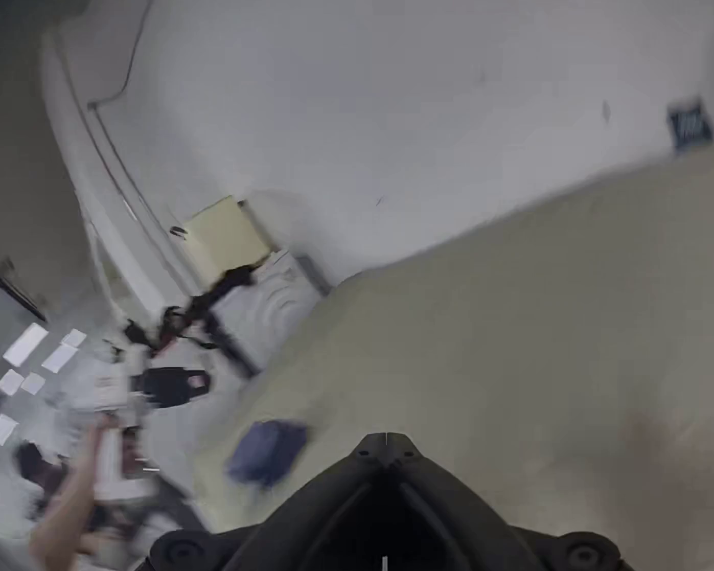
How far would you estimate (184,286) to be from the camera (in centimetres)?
193.5

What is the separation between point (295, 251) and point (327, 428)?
1.367 metres

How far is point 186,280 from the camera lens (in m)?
1.958

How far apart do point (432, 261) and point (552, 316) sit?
61.6cm

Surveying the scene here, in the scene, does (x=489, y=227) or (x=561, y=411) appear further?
(x=489, y=227)

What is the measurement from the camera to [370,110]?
3.465 feet

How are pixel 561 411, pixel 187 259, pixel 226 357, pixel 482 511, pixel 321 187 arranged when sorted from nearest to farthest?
1. pixel 482 511
2. pixel 561 411
3. pixel 226 357
4. pixel 321 187
5. pixel 187 259

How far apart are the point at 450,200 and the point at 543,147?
426 millimetres

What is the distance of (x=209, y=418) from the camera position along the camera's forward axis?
1052 millimetres

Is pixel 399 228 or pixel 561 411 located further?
pixel 399 228

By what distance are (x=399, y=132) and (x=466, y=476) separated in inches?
45.01

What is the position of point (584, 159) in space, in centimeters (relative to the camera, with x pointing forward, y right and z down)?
(72.7, 75.5, -45.6)

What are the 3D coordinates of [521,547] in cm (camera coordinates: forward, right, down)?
(3.8, 3.4, 5.6)

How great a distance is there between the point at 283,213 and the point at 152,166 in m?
1.439

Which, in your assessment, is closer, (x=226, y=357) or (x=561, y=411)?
(x=561, y=411)

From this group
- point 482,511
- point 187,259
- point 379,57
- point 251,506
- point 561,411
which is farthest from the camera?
point 187,259

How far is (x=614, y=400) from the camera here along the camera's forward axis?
228 millimetres

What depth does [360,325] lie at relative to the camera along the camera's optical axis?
2.977ft

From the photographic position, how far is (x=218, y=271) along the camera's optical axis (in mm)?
1511

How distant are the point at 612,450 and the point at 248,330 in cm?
136.1

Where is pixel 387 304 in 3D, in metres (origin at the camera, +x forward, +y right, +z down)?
(0.915, 0.097, 0.060)

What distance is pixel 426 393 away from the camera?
459 mm

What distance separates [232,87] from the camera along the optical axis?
129.9cm
